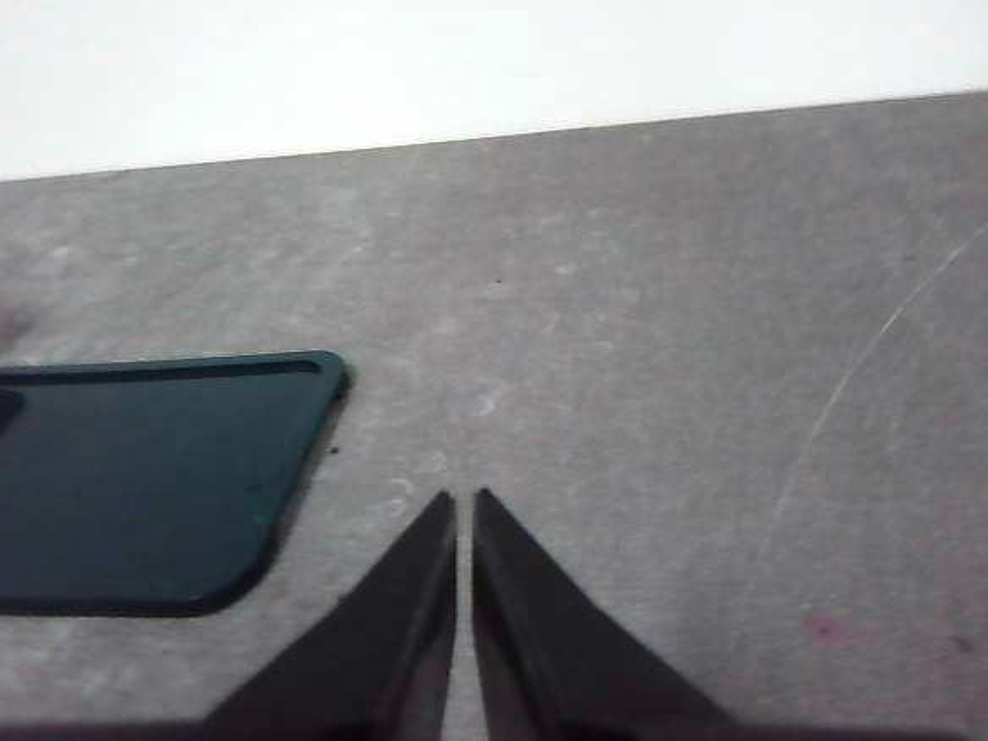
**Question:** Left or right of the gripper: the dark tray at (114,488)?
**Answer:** left

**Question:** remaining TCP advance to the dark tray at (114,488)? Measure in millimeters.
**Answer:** 187

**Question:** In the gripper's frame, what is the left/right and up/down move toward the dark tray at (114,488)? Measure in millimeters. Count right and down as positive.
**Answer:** [-153, 114]

